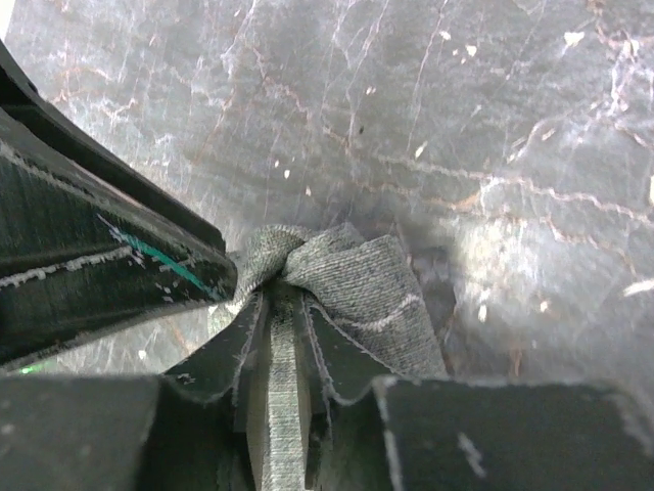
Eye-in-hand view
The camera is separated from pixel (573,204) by 0.119 m.
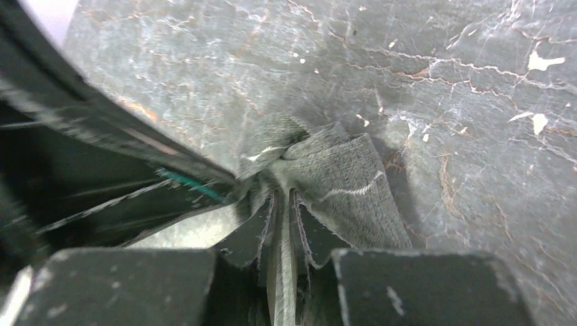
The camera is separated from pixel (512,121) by 0.123 m.
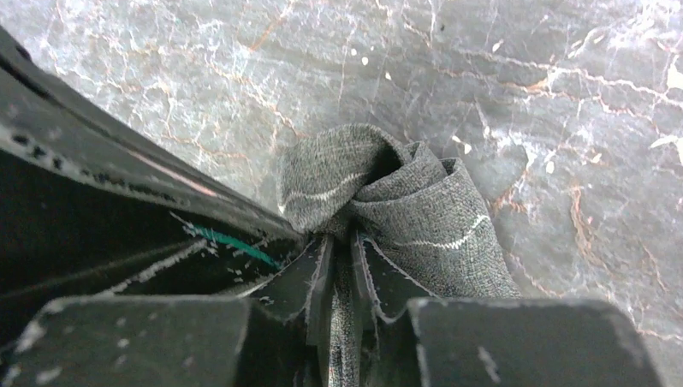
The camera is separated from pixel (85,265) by 0.075 m.
